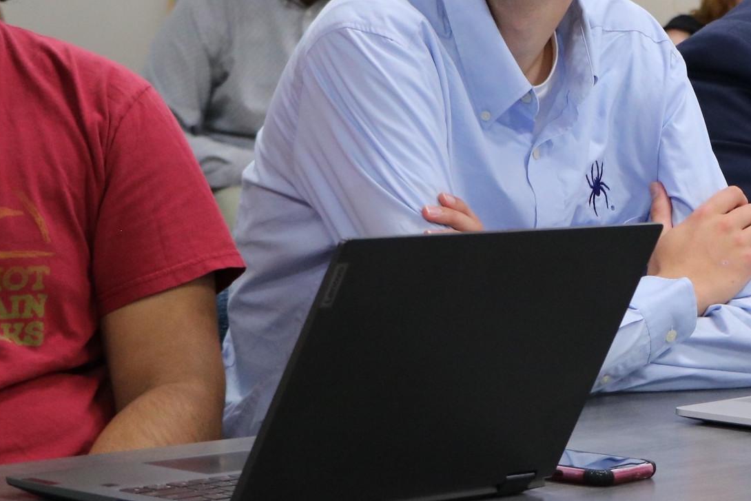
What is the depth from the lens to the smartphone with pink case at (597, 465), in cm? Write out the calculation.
Edge pixels: (557, 464), (652, 477)
Real span across the view: about 7.3 cm
Span in pixels = sqrt((652 - 557)^2 + (477 - 464)^2) = 96 px
Focal length: about 3670 px
Distance = focal length * real span / span in pixels = 3670 * 7.3 / 96 = 279.1 cm
